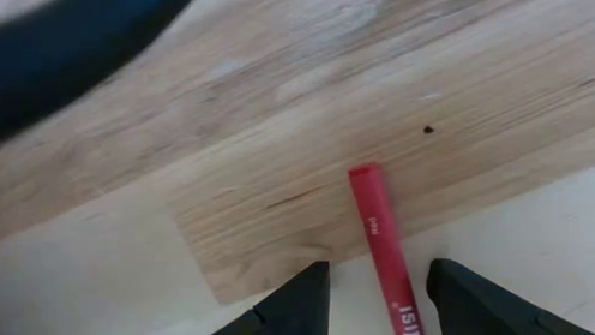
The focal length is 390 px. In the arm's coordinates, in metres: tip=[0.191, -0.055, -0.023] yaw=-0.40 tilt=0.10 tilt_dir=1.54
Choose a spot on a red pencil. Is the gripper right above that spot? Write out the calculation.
Red pencil: pixel (378, 231)
Going straight down, the gripper lands at: (386, 279)
Gap right in the picture: about -0.003 m
Gap up in the picture: about 0.018 m
Picture right, in the arm's axes = (cos(yaw), sin(yaw)) = (cos(-0.40), sin(-0.40)) = (0.921, -0.389)
Picture up, in the arm's axes = (-sin(yaw), cos(yaw)) = (0.389, 0.921)
Move = gap right * picture right + gap up * picture up = -0.003 * (0.921, -0.389) + 0.018 * (0.389, 0.921) = (0.004, 0.018) m
New position = tip + move = (0.191, -0.055) + (0.004, 0.018) = (0.195, -0.037) m
Distance to move = sqrt(0.004^2 + 0.018^2) = 0.018 m
Lined up (within 0.02 m)? 0.018 < 0.02, so yes
